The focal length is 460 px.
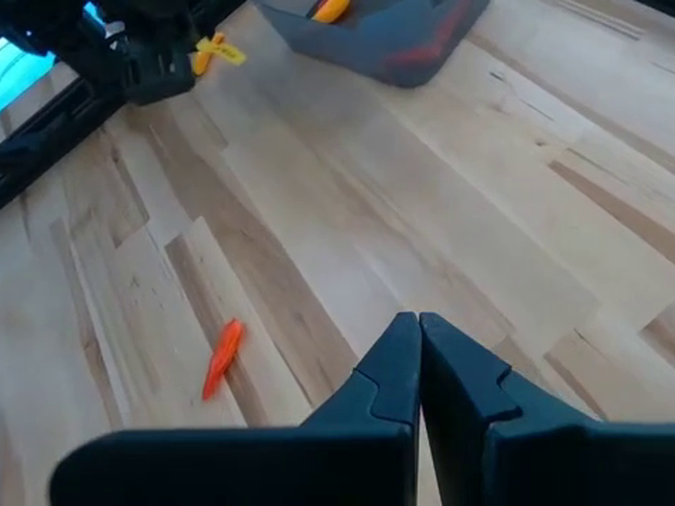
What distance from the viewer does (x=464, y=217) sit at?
30.5 cm

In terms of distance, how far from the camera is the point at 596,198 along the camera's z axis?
271mm

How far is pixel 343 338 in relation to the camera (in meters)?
0.308

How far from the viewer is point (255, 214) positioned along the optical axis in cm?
38.7

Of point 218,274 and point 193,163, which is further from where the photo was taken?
point 193,163

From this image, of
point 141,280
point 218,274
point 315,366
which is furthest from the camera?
point 141,280

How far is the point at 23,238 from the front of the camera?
0.513 meters

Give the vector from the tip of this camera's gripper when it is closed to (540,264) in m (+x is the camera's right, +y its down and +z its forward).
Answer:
(0.104, -0.012, 0.163)

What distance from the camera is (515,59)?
339mm

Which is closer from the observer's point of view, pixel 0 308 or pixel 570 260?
pixel 570 260

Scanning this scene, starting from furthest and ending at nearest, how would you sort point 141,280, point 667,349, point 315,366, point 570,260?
1. point 141,280
2. point 315,366
3. point 570,260
4. point 667,349

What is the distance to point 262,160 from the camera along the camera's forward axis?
1.344 ft

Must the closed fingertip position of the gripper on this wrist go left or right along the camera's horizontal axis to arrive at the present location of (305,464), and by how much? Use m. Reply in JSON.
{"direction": "left", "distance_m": 0.024}

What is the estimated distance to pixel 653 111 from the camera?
0.277 metres

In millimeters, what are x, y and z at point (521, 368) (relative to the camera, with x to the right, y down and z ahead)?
(105, 67, 253)

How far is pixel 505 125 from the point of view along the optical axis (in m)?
0.320

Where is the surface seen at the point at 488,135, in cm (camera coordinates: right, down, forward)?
(11.0, -8.5, 32.3)

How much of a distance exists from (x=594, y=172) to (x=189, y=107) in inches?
15.39

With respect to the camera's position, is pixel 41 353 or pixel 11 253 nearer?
pixel 41 353

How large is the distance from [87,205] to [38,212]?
2.88 inches

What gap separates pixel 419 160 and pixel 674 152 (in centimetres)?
16.5

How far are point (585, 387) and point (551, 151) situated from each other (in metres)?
0.155

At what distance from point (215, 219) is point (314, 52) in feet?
0.584

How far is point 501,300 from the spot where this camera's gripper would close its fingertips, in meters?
0.184

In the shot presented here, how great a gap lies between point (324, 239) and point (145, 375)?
0.572 ft

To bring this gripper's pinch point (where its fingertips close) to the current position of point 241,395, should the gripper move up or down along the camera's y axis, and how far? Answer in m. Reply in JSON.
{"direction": "down", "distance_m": 0.080}

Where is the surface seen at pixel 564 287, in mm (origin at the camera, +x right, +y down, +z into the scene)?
(135, 20, 259)
